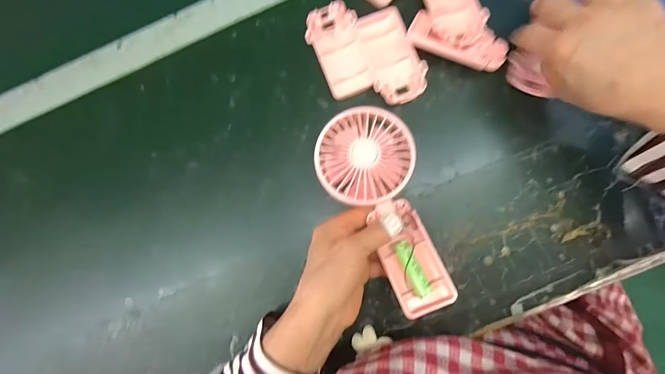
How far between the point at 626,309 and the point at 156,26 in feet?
2.067

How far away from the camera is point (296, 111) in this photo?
0.321m

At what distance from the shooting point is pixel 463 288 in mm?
289

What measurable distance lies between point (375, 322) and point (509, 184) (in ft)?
0.615

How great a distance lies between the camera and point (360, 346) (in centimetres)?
26.3

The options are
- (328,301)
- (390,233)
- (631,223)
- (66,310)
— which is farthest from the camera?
(66,310)

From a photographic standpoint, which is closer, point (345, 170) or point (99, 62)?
point (345, 170)

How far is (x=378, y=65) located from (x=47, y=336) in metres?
0.451

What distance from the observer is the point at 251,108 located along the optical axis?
1.067 feet

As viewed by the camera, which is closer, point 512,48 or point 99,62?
point 512,48

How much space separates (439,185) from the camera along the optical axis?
0.298 meters

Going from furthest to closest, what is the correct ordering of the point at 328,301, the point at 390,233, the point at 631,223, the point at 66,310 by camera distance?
1. the point at 66,310
2. the point at 631,223
3. the point at 390,233
4. the point at 328,301

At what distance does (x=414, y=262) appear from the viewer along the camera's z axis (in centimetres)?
25.8

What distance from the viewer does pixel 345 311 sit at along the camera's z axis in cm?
23.7

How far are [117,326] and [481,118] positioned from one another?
1.411 ft

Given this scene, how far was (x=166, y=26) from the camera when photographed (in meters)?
0.343

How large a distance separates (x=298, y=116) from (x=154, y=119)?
0.156 metres

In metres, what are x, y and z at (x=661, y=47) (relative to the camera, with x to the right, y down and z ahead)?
(0.220, -0.093, 0.201)

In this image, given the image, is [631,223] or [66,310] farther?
[66,310]

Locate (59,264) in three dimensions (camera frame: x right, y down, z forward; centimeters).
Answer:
(-29.8, 8.4, 32.7)

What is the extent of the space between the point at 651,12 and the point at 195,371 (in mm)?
483

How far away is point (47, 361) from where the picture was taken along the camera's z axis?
0.319 meters

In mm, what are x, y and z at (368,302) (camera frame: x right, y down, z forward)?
(35, 114, 296)
